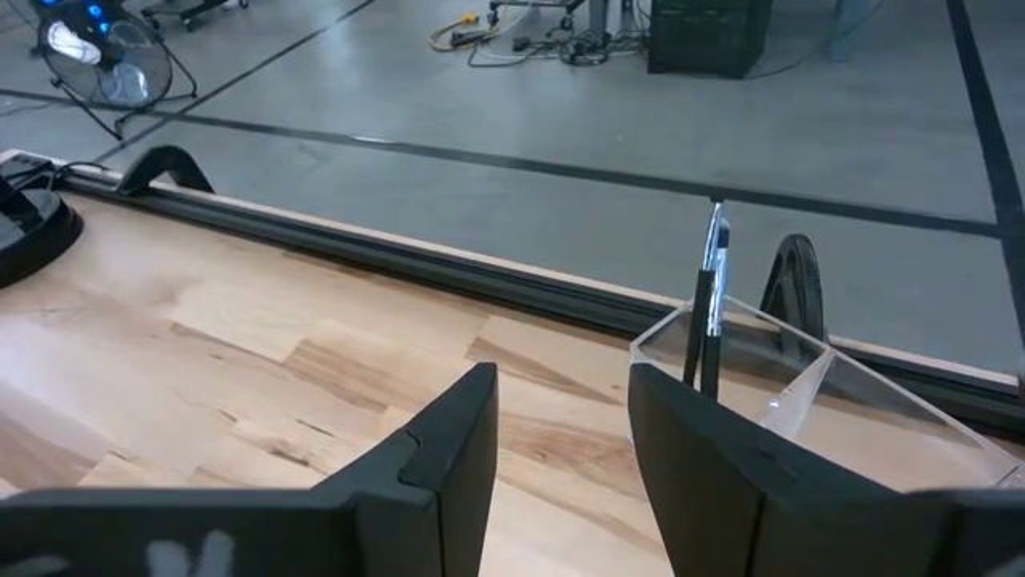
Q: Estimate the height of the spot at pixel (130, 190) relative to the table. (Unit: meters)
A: about 0.021 meters
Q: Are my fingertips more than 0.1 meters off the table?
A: yes
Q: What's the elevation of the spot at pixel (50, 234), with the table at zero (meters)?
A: about 0.016 meters
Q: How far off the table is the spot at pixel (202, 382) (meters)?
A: about 0.000 meters
